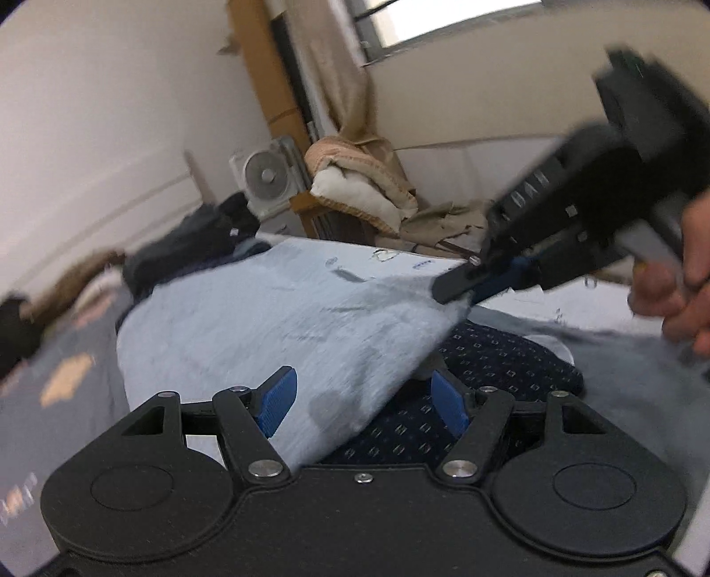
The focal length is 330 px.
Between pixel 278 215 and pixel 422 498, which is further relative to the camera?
pixel 278 215

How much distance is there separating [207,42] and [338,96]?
101.6cm

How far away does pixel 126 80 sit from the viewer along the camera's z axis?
3.637 ft

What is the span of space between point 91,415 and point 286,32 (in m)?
1.752

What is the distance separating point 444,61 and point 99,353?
1282 mm

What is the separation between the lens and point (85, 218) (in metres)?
1.127

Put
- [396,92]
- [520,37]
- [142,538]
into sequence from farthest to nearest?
[396,92] > [520,37] > [142,538]

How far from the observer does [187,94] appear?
1.341 meters

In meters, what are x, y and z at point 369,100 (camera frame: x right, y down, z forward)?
(0.024, -0.788, 1.183)

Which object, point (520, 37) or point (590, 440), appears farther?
point (520, 37)

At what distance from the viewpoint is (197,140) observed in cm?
144.7

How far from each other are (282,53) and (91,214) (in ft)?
4.015

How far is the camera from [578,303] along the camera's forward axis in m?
0.259

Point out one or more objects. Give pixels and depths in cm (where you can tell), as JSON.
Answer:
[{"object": "fan", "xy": [266, 175], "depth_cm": 148.6}, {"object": "grey printed shirt", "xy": [58, 391]}, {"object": "light blue garment", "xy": [266, 320]}, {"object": "navy patterned garment", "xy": [502, 360]}]

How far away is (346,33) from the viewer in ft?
3.395

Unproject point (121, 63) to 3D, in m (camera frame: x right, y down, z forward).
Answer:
(-1.254, -1.218, 1.058)

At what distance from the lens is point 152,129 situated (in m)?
1.280

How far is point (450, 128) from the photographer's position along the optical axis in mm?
1031
